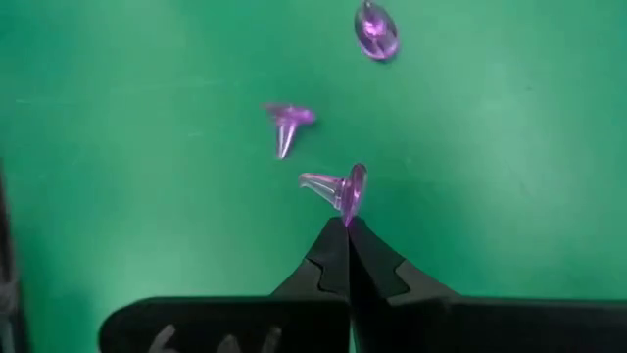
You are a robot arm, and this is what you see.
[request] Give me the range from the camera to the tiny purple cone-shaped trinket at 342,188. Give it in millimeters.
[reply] 129
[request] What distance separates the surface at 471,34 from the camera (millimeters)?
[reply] 116
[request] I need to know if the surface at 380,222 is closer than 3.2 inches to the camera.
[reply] no
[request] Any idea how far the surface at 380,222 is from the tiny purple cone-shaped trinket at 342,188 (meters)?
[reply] 0.020
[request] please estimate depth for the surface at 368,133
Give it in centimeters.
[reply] 12.6
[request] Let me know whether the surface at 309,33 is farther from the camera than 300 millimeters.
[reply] no
